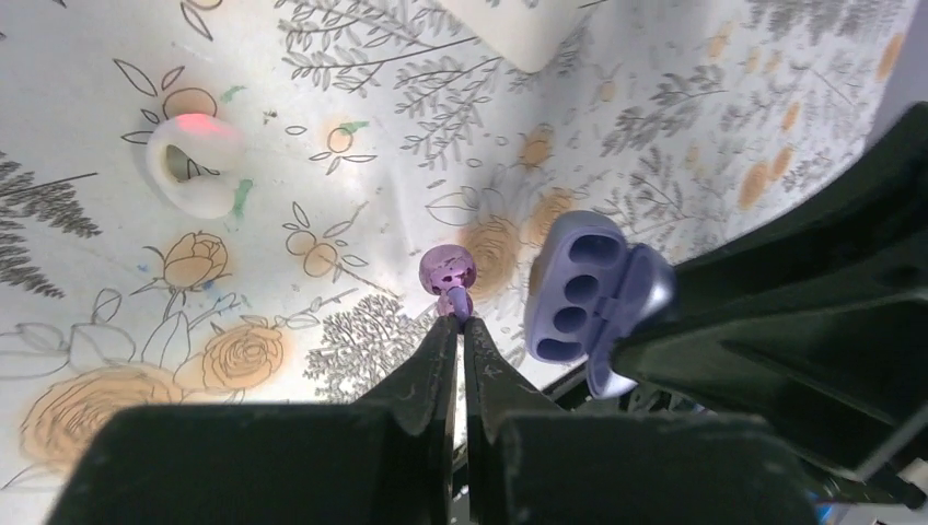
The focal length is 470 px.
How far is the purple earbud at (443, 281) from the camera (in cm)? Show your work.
Actual span ≈ 1.6 cm
Endpoints: (420, 279), (471, 285)
Apparent span = √((471 − 420)² + (285 − 279)²) = 51 px
Distance from the camera = focal length × actual span / apparent span = 470 × 1.6 / 51 = 14.7 cm
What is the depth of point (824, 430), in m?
0.146
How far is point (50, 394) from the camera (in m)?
0.131
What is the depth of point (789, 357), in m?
0.142
